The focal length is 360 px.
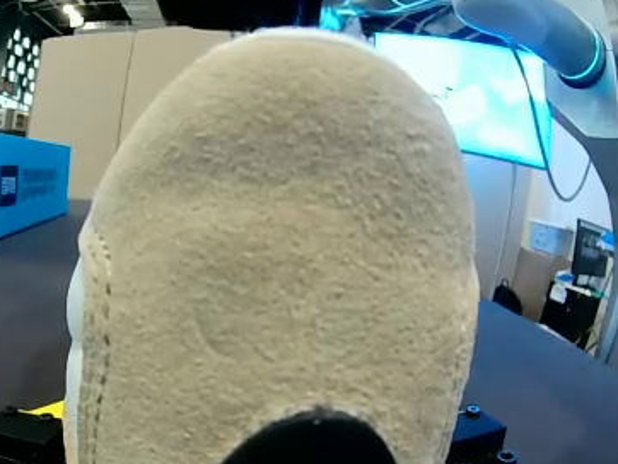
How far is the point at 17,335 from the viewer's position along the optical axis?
0.16 metres

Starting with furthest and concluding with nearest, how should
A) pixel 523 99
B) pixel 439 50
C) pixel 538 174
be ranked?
1. pixel 538 174
2. pixel 439 50
3. pixel 523 99

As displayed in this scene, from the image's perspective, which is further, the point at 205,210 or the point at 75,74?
the point at 75,74

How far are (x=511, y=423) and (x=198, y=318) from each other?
0.655 ft

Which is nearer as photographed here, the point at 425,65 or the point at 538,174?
the point at 425,65

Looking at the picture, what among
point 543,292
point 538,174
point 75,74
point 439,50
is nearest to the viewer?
point 439,50

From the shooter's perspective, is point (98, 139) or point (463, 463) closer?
point (463, 463)

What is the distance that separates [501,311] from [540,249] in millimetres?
2668

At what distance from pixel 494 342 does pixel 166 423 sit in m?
0.32

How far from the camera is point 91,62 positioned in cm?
201.9

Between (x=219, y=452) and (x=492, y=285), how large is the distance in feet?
9.06

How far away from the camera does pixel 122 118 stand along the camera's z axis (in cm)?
212.9

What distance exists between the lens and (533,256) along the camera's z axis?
2439 mm

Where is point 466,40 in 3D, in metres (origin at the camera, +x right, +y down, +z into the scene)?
(0.937, -1.078, 1.702)

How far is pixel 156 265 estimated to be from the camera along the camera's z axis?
46mm

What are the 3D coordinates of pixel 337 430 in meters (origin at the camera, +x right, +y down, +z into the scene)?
(0.005, 0.026, 0.043)

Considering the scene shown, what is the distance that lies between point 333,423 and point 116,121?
8.431 feet

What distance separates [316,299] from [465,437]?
0.06 meters

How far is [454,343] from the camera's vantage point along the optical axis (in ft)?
0.17

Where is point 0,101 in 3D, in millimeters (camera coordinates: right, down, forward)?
(-4815, -2285, 3969)

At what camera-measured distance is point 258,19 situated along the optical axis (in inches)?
8.75

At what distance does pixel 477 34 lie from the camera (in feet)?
5.74

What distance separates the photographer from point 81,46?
1.98m
